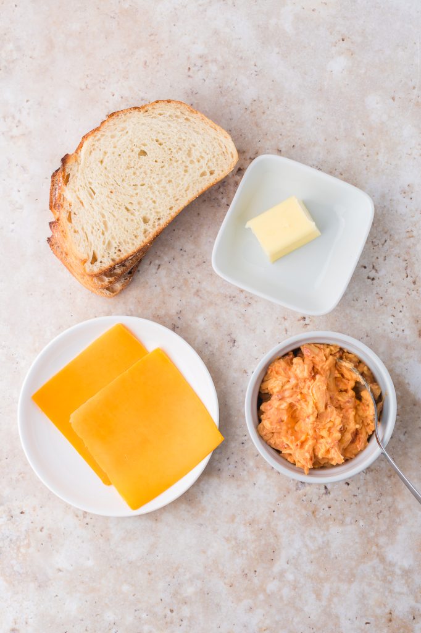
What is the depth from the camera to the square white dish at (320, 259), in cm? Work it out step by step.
Opposite edges: (228, 207), (357, 262)
True span parallel to the image plane: about 10.7 cm
Apparent span = sqrt((357 - 228)^2 + (262 - 207)^2) = 140 px
Focal length: about 990 px
Depth = focal length * true span / apparent span = 990 * 10.7 / 140 = 75.7 cm
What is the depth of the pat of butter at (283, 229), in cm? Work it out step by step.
Opposite edges: (258, 243), (310, 214)
True span parallel to the image plane: about 4.4 cm
Apparent span = sqrt((310 - 258)^2 + (243 - 214)^2) = 60 px
Depth = focal length * true span / apparent span = 990 * 4.4 / 60 = 72.6 cm
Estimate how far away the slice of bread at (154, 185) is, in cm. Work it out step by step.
Opposite edges: (64, 241), (206, 117)
True span parallel to the image plane: about 14.3 cm
Apparent span = sqrt((206 - 64)^2 + (241 - 117)^2) = 189 px
Depth = focal length * true span / apparent span = 990 * 14.3 / 189 = 74.9 cm
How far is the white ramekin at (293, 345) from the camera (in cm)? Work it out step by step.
Opposite edges: (244, 407), (397, 407)
True span parallel to the image plane: about 11.0 cm
Apparent span = 397 - 244 = 153 px
Depth = focal length * true span / apparent span = 990 * 11.0 / 153 = 71.2 cm
